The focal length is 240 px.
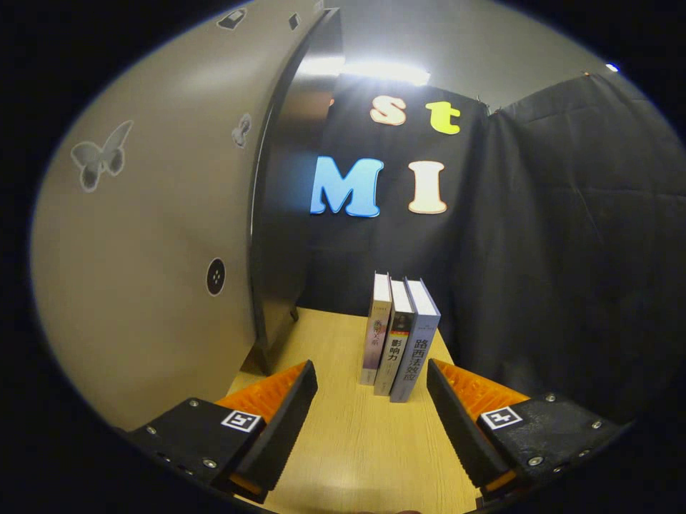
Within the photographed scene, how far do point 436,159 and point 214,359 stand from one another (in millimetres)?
1071

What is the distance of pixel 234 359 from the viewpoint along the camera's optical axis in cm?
25.3

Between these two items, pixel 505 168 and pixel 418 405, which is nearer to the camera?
pixel 418 405

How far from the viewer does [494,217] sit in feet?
2.508

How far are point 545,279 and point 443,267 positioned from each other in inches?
17.20

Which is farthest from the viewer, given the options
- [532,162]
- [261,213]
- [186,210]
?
[532,162]

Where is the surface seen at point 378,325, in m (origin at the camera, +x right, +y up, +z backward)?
(0.056, -0.128, -0.354)

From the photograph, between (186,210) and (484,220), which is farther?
(484,220)

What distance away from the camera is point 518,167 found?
2.182 feet

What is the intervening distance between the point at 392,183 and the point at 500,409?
3.006ft

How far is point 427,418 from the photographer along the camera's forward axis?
302 millimetres

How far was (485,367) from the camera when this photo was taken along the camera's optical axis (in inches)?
26.37

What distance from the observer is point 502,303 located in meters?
0.667

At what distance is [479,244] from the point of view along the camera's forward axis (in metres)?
0.796

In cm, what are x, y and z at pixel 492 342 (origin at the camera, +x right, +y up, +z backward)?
(55.6, -36.8, -67.0)

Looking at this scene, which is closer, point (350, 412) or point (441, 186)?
point (350, 412)

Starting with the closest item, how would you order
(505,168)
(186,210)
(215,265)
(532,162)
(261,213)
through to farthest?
1. (186,210)
2. (215,265)
3. (261,213)
4. (532,162)
5. (505,168)

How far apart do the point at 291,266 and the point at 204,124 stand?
0.394 metres

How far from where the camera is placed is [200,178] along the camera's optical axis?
159 millimetres

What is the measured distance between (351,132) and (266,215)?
0.796 m

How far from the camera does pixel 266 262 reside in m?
0.327

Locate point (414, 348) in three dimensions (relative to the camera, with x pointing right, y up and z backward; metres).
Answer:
(0.105, -0.158, -0.307)

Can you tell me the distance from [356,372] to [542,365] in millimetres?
657
